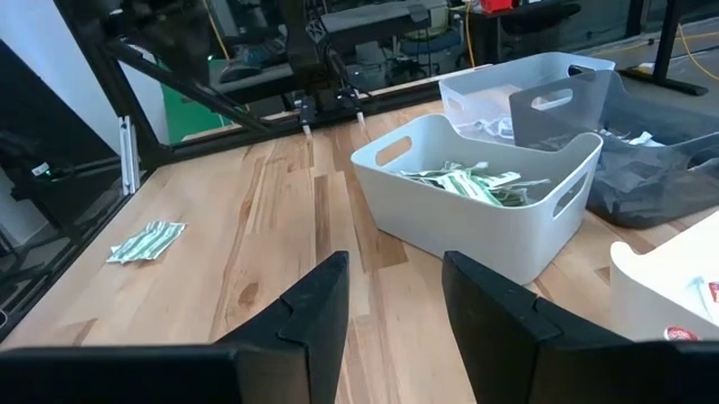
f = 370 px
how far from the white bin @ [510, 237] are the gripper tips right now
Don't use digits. one hundred seventy-nine millimetres
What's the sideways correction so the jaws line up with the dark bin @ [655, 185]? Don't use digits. right two hundred thirty-nine millimetres
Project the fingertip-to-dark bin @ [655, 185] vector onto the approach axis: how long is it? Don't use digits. two hundred one millimetres
